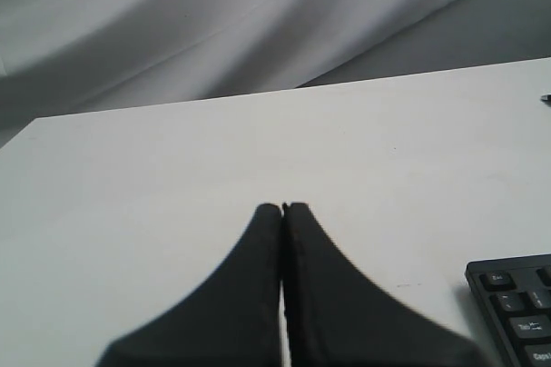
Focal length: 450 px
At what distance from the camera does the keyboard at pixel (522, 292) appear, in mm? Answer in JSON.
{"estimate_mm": 274}
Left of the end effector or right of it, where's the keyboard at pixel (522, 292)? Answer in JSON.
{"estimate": "right"}
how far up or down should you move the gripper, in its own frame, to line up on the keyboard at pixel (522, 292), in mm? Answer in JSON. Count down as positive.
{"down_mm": 113}
